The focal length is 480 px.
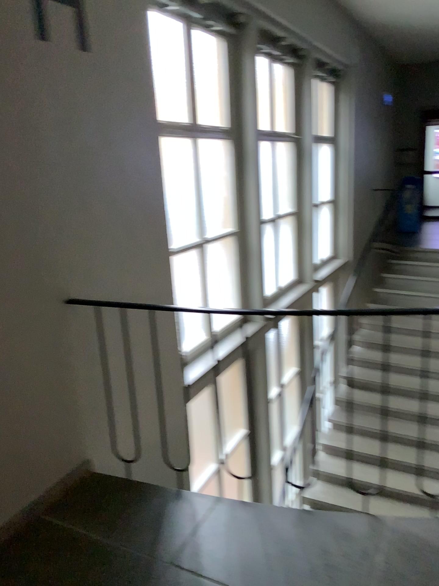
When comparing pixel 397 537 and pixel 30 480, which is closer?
pixel 397 537

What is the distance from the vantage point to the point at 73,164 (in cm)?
230

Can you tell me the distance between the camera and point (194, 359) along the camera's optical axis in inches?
151

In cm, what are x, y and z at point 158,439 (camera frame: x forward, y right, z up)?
(310, -39, -98)

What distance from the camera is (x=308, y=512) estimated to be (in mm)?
2102

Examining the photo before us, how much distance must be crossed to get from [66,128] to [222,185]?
2.17 meters

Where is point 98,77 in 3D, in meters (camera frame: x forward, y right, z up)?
(2.43, -0.60, 1.04)

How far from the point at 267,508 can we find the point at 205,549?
0.34 meters

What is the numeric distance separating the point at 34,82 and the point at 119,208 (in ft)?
2.50

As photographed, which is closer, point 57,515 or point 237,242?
point 57,515

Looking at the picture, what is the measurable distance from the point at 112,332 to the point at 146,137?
45.0 inches

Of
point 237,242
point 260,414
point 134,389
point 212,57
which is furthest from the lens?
point 260,414

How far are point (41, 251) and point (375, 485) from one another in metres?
1.78

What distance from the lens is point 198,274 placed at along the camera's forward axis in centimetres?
399

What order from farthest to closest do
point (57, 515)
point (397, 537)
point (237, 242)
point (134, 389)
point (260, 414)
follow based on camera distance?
point (260, 414)
point (237, 242)
point (134, 389)
point (57, 515)
point (397, 537)

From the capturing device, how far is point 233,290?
4574 millimetres

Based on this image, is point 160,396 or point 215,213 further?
point 215,213

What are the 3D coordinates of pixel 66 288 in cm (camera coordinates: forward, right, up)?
(232, -73, -1)

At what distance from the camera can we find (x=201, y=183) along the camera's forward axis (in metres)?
3.89

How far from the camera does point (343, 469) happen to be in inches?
82.8

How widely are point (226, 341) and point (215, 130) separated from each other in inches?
70.3

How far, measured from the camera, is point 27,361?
2.12 m

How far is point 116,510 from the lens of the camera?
2.18m
